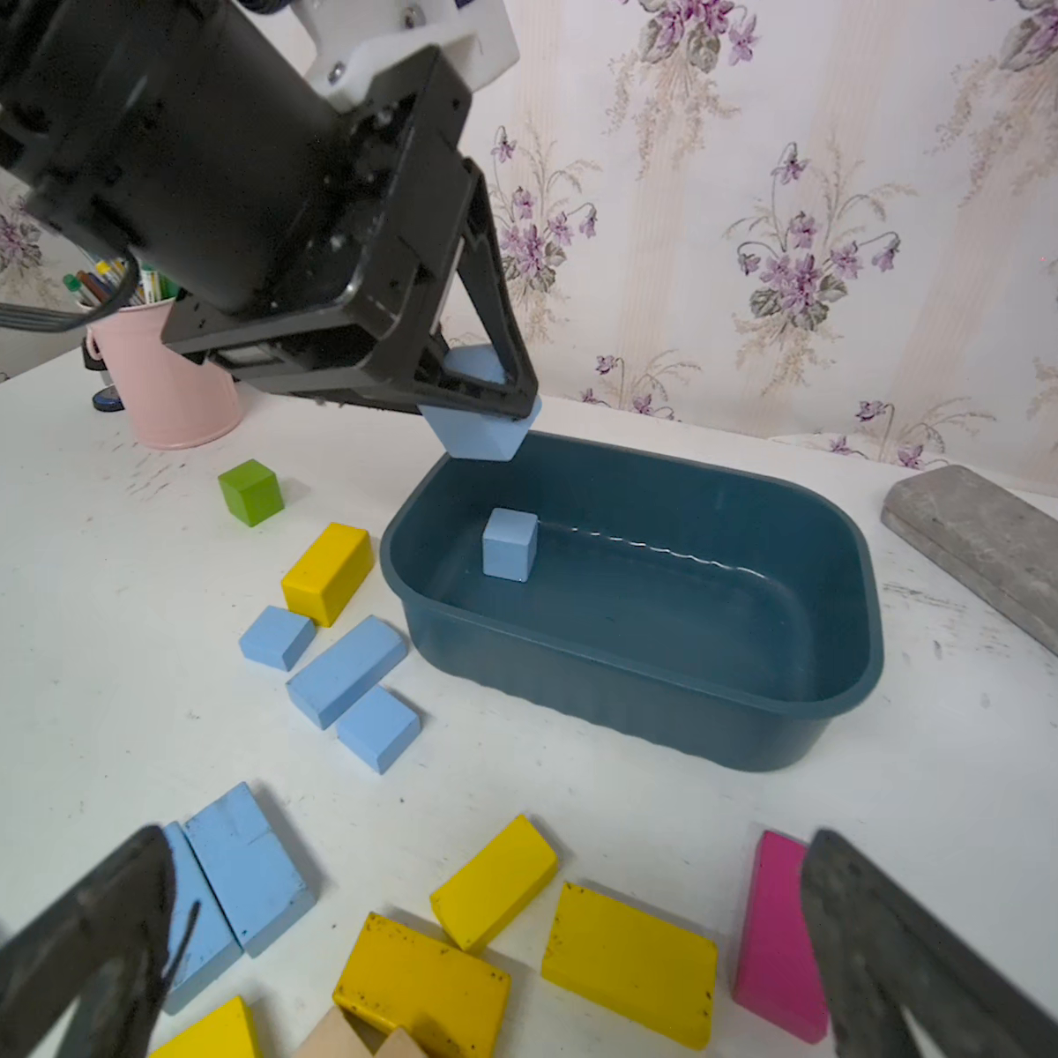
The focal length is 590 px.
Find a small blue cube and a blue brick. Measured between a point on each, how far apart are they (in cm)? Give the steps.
Small blue cube: pixel (512, 526), depth ≈ 38.5 cm
Blue brick: pixel (253, 875), depth ≈ 24.3 cm
Offset in the image plane ≈ 17.4 cm
Depth offset = 38.5 - 24.3 = 14.2 cm
Distance = √(offset in the image plane² + depth offset²) = √(17.4² + 14.2²) = 22.5 cm
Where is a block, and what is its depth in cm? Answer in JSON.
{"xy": [618, 957], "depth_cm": 22.3}
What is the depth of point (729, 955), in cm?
23.5
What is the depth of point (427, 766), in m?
0.295
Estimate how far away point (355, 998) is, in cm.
21.3
